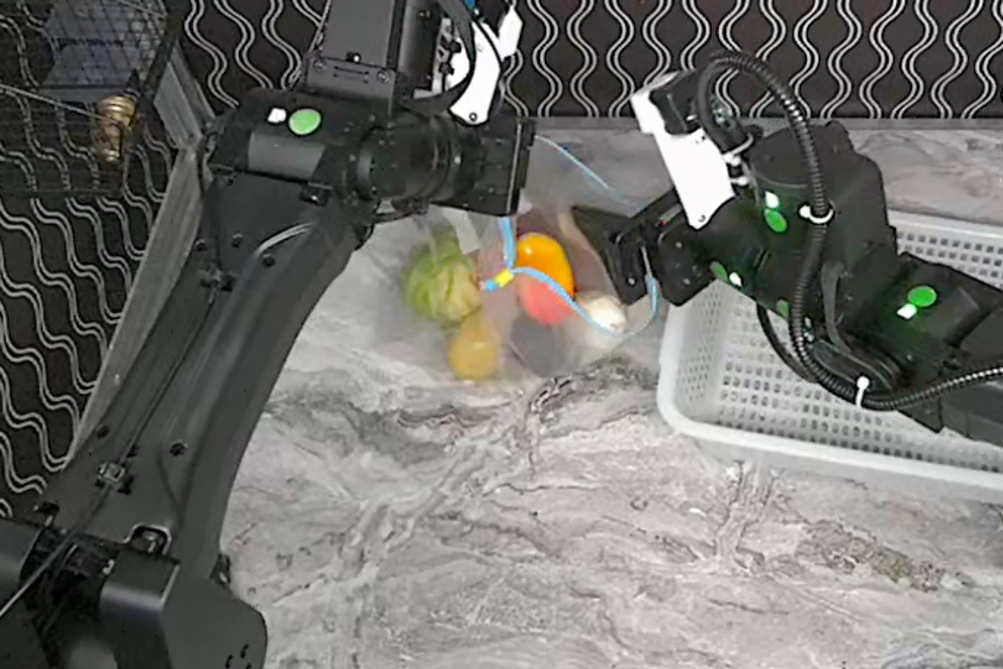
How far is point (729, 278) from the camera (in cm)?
67.8
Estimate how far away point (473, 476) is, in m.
0.96
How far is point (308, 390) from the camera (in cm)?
101.8
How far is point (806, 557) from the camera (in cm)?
91.8
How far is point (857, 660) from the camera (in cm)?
86.4
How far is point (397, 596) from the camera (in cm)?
89.4
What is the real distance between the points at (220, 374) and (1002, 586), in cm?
67.5
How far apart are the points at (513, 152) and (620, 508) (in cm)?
38.5
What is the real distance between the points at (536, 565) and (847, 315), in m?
0.43
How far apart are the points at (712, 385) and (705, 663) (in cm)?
25.1
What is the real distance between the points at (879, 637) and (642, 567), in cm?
19.9
